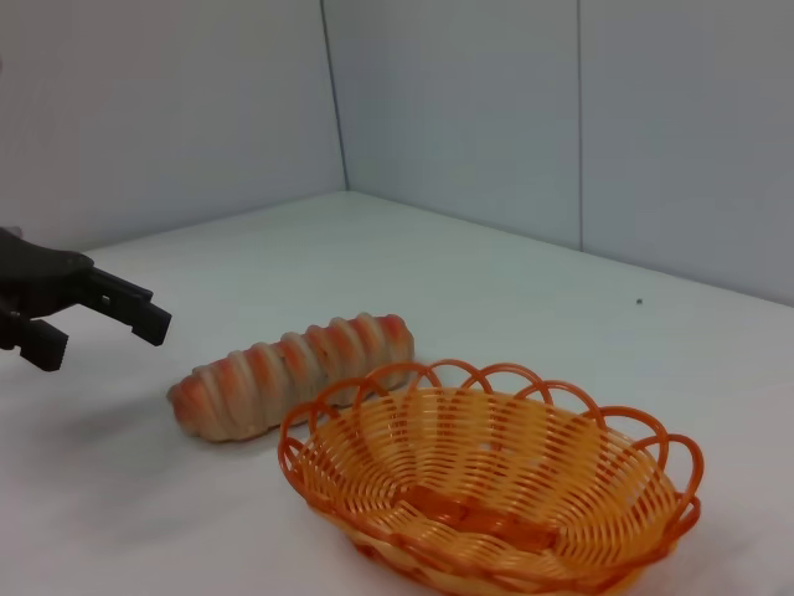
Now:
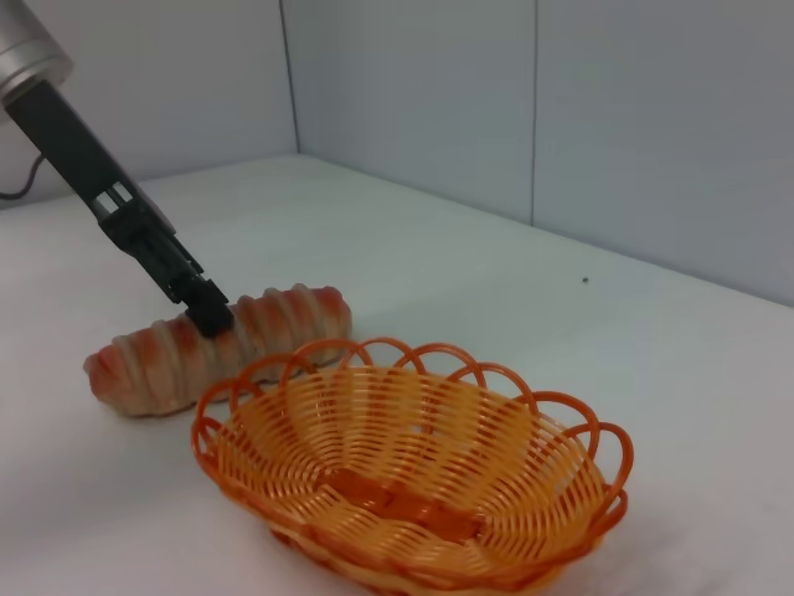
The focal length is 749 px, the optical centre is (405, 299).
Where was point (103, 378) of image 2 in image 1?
[187, 406]
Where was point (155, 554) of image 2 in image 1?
[247, 568]
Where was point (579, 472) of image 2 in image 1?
[651, 482]
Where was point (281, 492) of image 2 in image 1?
[361, 508]
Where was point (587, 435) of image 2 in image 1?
[656, 446]
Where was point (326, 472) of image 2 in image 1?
[402, 489]
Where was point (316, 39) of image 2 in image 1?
[363, 81]
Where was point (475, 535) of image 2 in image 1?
[551, 546]
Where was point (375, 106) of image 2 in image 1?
[422, 142]
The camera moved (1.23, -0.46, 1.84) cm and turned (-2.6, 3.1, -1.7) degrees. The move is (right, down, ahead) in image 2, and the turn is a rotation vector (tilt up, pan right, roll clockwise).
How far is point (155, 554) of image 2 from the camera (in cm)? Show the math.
Same point in image 1: (247, 568)
Lens distortion: small
With the camera's turn undone = (247, 568) rotated by (2.6, -3.1, 1.7) degrees = (199, 528)
Disparity in x = 199 − 155 = 44 px
Pixels from centre = 199 − 405 = -206 px
Depth = (focal length × move right − pixels from centre × move ahead) / disparity = (749 × 1.23 − (-206) × 1.84) / 44 = (921.27 − (-379.04)) / 44 = 1300.31 / 44 = 29.6 cm
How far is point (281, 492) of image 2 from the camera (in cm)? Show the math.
Same point in image 1: (361, 508)
Lens distortion: small
With the camera's turn undone = (361, 508) rotated by (2.6, -3.1, 1.7) degrees = (315, 471)
Disparity in x = 315 − 281 = 34 px
Pixels from centre = 315 − 405 = -90 px
Depth = (focal length × move right − pixels from centre × move ahead) / disparity = (749 × 1.23 − (-90) × 1.84) / 34 = (921.27 − (-165.6)) / 34 = 1086.87 / 34 = 32.0 cm
